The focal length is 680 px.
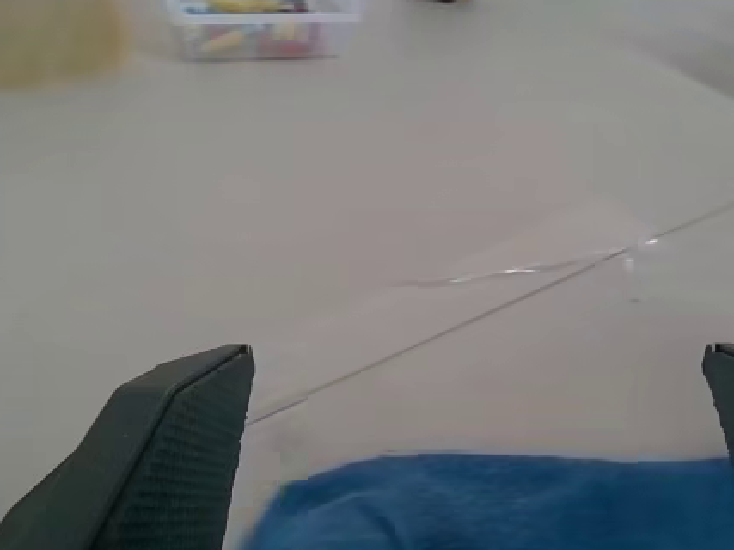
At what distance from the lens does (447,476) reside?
0.578ft

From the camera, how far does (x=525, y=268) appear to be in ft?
0.83

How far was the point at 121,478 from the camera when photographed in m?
0.06

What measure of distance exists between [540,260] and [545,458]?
0.10m

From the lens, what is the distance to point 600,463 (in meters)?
0.18

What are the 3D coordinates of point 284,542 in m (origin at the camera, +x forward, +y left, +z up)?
(0.159, 0.020, -0.064)

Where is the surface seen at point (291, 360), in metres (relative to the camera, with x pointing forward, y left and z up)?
(0.212, 0.023, -0.027)

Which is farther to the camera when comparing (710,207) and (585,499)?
(710,207)

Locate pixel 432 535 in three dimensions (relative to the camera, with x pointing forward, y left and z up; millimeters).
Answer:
(161, -16, -64)

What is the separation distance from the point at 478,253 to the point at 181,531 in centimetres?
20.0

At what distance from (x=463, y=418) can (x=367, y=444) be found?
1.17 inches

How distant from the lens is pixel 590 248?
266mm

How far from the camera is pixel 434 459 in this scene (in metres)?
0.18

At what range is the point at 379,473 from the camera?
0.579 feet

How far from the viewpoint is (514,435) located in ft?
0.62

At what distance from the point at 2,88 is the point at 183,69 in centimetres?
8.8

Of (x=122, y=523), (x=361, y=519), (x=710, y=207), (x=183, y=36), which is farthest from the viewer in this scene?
(x=183, y=36)

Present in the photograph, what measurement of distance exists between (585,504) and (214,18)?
325 mm

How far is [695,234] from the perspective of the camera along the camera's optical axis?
27.7 centimetres

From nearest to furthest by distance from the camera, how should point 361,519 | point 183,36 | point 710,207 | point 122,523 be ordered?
1. point 122,523
2. point 361,519
3. point 710,207
4. point 183,36

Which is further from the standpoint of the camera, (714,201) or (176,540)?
(714,201)

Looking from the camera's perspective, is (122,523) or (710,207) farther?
(710,207)

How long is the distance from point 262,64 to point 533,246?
0.21 meters
